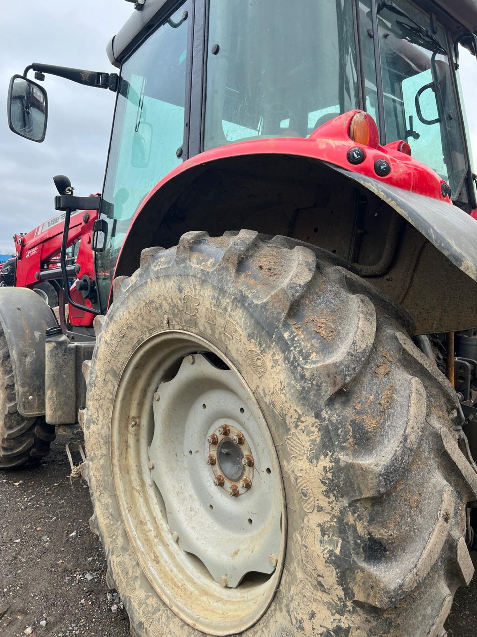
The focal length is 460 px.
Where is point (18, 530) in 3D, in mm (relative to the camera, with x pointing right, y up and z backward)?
(-1165, -1120, -2424)

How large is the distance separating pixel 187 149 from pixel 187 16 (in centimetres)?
62

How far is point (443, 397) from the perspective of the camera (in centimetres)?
116

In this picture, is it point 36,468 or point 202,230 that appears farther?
point 36,468

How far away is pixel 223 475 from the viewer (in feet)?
5.02

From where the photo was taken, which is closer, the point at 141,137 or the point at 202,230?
the point at 202,230

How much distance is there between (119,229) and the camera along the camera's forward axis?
2607 mm

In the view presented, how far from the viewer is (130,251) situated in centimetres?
203

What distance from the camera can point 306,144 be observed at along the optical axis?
1.22 m

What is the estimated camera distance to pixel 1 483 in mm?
3010

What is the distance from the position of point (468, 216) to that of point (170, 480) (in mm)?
1321

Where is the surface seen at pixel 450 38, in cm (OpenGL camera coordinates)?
(99, 130, -213)

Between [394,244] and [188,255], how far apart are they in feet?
2.01

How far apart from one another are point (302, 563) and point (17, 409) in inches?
91.3

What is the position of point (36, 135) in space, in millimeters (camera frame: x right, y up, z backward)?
(-1171, 1061, -2660)

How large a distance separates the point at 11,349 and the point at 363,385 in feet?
8.05

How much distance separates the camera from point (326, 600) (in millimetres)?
975

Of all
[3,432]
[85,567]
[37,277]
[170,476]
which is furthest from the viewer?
[37,277]

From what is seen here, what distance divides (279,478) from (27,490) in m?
2.41

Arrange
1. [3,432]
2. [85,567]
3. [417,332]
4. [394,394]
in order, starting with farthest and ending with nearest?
[3,432] → [85,567] → [417,332] → [394,394]

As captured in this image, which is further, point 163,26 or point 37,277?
point 37,277

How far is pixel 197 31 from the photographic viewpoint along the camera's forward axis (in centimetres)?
190

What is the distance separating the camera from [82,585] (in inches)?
77.3
